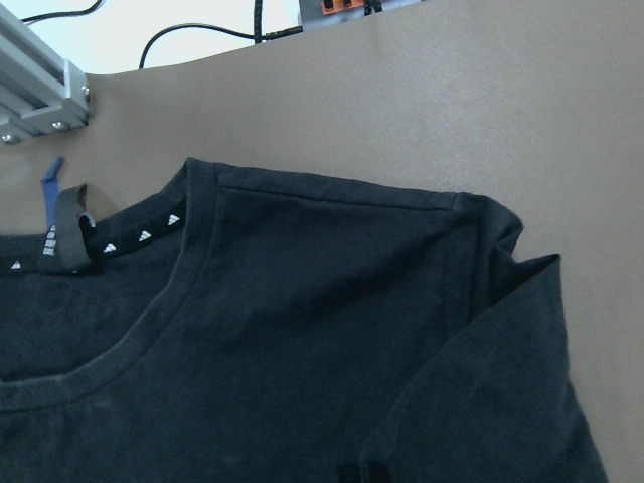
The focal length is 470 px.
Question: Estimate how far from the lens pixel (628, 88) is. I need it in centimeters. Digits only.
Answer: 24.6

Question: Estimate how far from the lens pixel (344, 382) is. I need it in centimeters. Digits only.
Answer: 23.0

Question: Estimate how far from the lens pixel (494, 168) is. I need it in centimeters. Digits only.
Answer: 24.7

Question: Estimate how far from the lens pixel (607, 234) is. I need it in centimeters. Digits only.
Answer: 23.0

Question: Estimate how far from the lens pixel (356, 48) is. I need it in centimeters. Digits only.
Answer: 27.6

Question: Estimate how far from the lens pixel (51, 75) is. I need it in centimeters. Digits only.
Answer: 25.5

